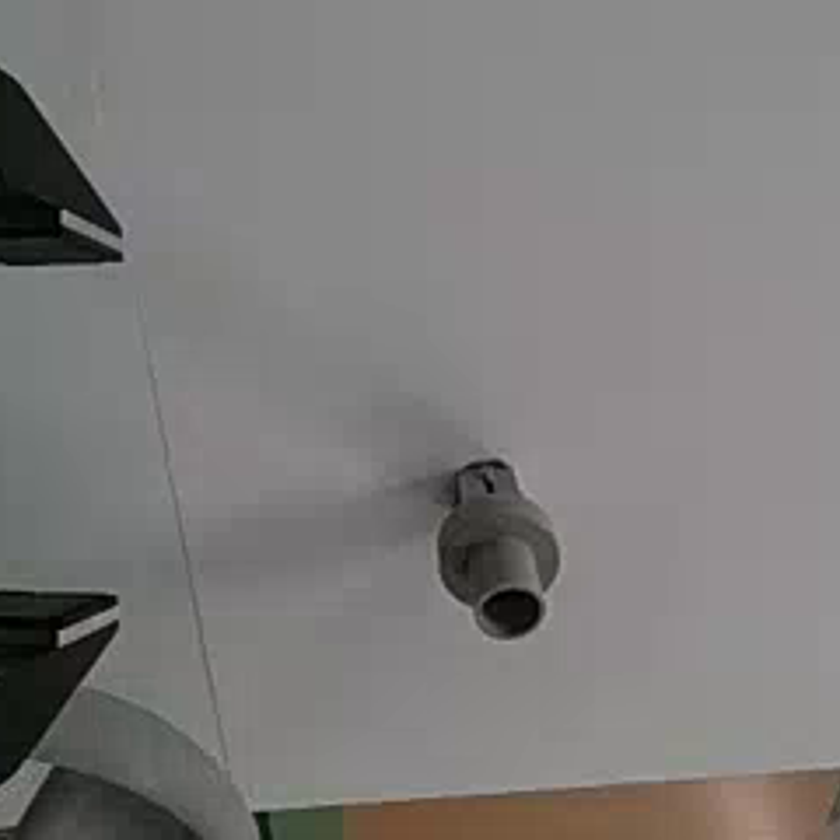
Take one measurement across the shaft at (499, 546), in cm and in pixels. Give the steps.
True size ≈ 6.7 cm
Edge pixels: (444, 587), (543, 515)
Size in pixels = √((543 − 444)² + (587 − 515)²) = 122 px
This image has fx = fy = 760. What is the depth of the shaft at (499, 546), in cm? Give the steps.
Depth = focal length × true size ÷ size in pixels = 760 × 6.7 ÷ 122 = 41.7 cm
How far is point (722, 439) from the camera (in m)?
0.485
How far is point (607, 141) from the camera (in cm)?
40.0
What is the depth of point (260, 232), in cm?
40.8
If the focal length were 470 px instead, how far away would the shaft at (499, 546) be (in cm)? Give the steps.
Depth = focal length × true size ÷ size in pixels = 470 × 6.7 ÷ 122 = 25.8 cm
